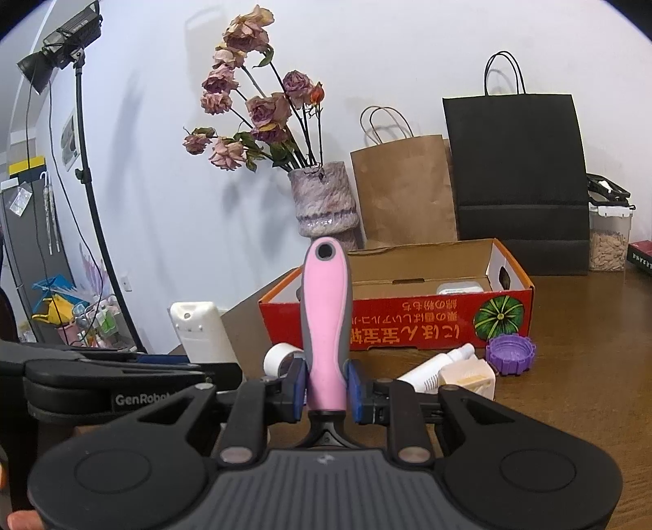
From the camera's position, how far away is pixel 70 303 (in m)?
1.500

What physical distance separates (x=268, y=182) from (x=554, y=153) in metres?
0.688

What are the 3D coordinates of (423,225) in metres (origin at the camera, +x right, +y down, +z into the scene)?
(0.189, -0.137, 0.566)

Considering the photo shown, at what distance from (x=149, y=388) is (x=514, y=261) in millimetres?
406

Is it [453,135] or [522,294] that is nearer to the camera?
[522,294]

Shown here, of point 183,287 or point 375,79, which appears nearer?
point 375,79

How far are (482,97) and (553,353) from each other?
43.1 centimetres

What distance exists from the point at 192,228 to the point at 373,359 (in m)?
0.891

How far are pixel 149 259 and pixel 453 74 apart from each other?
4.336 ft

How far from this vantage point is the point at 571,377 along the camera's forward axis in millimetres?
225

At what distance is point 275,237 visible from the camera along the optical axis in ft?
2.759

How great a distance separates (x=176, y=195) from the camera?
96.0 cm

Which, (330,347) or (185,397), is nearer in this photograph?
(185,397)

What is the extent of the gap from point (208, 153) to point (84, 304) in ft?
4.859

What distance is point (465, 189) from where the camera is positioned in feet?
1.551

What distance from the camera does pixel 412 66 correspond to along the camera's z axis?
1.630ft

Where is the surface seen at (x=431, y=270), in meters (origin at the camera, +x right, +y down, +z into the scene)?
(0.189, -0.044, 0.524)

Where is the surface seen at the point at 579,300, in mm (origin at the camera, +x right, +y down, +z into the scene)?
(383, 8, 343)

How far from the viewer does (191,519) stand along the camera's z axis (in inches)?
1.39

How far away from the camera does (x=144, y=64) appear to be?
2.547 feet

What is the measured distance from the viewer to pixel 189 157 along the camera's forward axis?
2.834 feet

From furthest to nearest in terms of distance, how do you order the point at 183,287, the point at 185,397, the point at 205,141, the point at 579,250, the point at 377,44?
the point at 183,287 > the point at 205,141 > the point at 377,44 > the point at 579,250 > the point at 185,397

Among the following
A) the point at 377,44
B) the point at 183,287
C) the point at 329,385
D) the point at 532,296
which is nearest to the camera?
the point at 329,385
